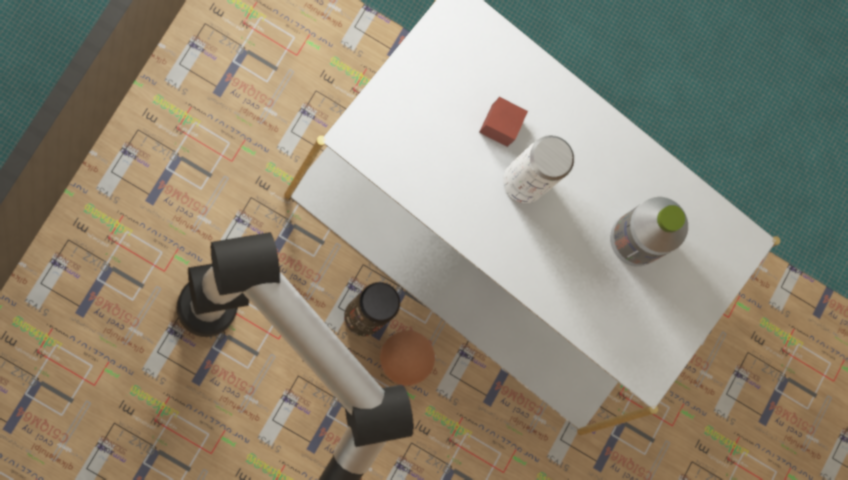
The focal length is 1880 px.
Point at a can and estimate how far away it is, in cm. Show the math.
Location: (372, 309)
Endpoints: (358, 295), (386, 323)
Apparent size = sqrt((386 - 358)**2 + (323 - 295)**2) = 40 px
True size ~ 5.2 cm
Distance from the camera = focal length * true size / apparent size = 1880 * 5.2 / 40 = 244.4 cm
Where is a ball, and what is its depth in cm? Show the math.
Location: (407, 357)
Endpoints: (388, 338), (426, 376)
Apparent size = sqrt((426 - 388)**2 + (376 - 338)**2) = 54 px
True size ~ 7.0 cm
Distance from the camera = focal length * true size / apparent size = 1880 * 7.0 / 54 = 243.7 cm
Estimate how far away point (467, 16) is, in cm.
227.7
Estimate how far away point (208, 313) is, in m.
2.36
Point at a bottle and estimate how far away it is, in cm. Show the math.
Location: (649, 231)
Endpoints: (635, 208), (663, 255)
Apparent size = sqrt((663 - 635)**2 + (255 - 208)**2) = 55 px
True size ~ 6.3 cm
Distance from the camera = focal length * true size / apparent size = 1880 * 6.3 / 55 = 215.3 cm
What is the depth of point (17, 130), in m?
3.15
